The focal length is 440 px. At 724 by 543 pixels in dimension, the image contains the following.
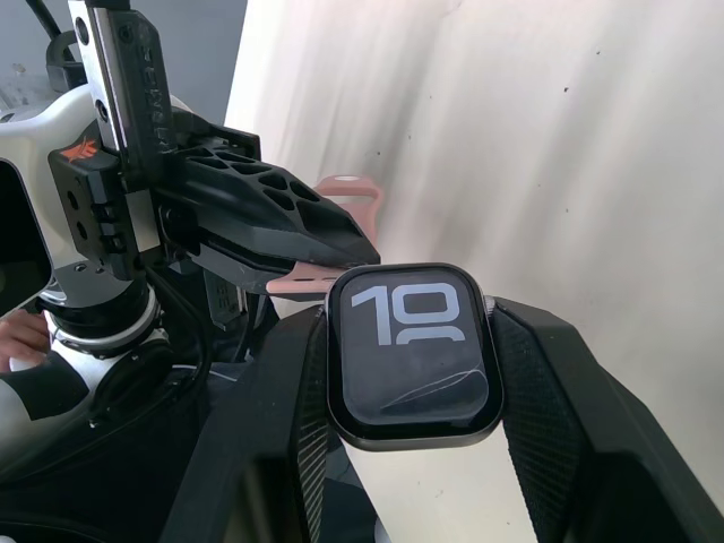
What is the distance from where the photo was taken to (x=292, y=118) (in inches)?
15.04

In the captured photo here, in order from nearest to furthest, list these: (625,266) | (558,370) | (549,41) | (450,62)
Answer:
(558,370) → (625,266) → (549,41) → (450,62)

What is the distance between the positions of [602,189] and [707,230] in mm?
30

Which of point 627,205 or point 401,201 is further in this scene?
point 401,201

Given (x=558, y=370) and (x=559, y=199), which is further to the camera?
(x=559, y=199)

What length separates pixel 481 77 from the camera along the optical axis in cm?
17.8

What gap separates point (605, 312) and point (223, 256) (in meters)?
0.110

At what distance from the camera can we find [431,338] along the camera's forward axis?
0.290 ft

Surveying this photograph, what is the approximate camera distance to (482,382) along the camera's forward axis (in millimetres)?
84

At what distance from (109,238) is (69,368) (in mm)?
222

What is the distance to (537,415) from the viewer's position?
71 mm

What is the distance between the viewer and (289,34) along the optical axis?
1.377ft

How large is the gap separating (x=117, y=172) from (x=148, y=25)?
4.3cm

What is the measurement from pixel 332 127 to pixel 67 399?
0.843 ft

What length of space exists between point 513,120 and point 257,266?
0.347 feet

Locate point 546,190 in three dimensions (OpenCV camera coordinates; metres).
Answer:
(0.061, -0.026, 0.144)

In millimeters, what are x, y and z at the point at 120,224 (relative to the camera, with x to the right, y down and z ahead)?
(-72, -14, 133)

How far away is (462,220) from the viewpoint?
0.179 m

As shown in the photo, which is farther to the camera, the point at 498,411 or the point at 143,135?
the point at 143,135

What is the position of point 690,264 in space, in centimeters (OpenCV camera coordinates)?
(8.0, -0.2, 10.6)

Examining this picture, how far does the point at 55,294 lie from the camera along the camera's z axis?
0.266 metres

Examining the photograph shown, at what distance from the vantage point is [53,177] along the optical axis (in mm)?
138

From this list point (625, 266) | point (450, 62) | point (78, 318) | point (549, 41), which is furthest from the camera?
point (78, 318)
